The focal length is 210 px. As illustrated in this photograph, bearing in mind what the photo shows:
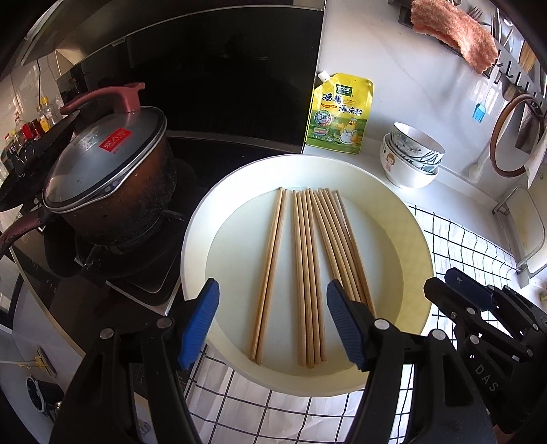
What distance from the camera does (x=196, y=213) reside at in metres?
0.211

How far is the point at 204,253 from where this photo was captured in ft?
0.781

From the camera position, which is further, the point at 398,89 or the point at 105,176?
the point at 398,89

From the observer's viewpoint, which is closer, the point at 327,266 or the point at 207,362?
the point at 207,362

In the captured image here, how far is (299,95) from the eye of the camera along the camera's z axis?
1.030 feet

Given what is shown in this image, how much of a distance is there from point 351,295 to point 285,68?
14.14 inches

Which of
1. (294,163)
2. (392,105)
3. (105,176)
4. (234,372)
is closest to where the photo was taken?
(105,176)

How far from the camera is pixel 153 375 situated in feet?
0.147

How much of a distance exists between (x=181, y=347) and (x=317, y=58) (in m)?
0.383

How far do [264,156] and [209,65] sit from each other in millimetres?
220

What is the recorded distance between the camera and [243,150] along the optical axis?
1.335 ft

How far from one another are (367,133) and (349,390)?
0.468m

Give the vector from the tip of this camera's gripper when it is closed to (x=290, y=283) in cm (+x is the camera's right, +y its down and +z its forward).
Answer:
(2.0, 2.8, 10.5)

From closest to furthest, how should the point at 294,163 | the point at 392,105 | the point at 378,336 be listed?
the point at 378,336 < the point at 294,163 < the point at 392,105

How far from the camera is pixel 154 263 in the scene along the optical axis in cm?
25.0

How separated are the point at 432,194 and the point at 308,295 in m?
0.407

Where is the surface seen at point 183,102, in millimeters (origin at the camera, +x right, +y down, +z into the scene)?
(-195, -276, 364)

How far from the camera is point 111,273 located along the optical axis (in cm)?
20.3

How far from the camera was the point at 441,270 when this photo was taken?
0.911ft

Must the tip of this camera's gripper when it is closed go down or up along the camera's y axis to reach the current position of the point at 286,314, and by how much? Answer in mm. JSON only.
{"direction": "down", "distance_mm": 58}

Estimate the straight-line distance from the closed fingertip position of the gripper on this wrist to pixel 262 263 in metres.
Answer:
0.117

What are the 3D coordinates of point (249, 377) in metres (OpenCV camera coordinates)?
(-0.019, 0.116, 0.133)

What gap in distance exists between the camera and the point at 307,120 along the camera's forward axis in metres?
0.356

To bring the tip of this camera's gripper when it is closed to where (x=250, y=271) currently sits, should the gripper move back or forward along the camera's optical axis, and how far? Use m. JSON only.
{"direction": "forward", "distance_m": 0.110}

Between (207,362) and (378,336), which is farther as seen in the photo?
(207,362)

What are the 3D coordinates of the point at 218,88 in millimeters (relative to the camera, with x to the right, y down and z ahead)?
(-107, -272, 330)

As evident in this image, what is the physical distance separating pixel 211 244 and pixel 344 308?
0.655 feet
